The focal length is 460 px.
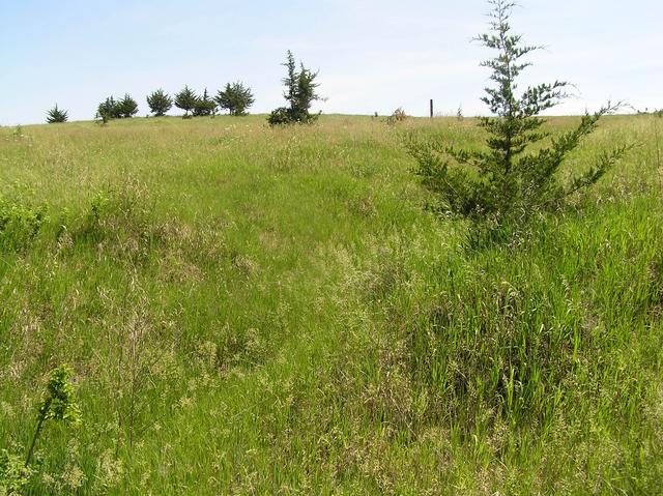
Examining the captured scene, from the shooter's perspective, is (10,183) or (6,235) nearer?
(6,235)

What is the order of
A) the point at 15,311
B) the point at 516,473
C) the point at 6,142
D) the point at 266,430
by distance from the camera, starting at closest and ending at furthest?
1. the point at 516,473
2. the point at 266,430
3. the point at 15,311
4. the point at 6,142

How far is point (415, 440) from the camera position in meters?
2.51

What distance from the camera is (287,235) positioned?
663cm

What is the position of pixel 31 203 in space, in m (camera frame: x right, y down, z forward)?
(-3.99, -0.59, 6.17)

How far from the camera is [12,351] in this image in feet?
12.0

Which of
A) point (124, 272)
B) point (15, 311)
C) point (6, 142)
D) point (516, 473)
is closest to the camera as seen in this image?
point (516, 473)

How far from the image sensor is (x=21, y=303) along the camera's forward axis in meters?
4.16

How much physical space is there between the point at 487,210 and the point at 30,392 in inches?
173

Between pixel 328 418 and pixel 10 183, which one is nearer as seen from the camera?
pixel 328 418

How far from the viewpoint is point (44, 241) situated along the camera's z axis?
536cm

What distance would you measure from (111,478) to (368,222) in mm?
5425

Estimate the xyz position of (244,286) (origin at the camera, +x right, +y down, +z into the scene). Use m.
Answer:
(-0.94, 0.42, 5.06)

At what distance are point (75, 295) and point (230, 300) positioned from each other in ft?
4.77

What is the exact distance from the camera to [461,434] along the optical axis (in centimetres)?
255

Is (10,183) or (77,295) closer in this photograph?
(77,295)

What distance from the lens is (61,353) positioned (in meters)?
3.66

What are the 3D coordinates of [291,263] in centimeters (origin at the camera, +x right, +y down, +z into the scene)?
(-50, 20, 584)

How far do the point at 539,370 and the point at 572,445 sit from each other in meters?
0.51

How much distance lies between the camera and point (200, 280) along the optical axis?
5152 mm

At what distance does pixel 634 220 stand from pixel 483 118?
6.45ft

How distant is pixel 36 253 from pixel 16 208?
2.24 feet

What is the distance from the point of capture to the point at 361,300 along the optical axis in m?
3.97
